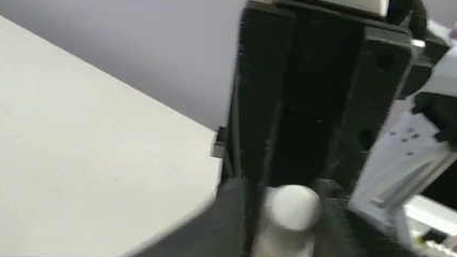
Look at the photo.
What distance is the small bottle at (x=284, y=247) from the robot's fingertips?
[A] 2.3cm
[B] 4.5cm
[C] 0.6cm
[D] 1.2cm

[A]

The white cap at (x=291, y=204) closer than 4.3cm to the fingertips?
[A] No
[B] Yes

[B]

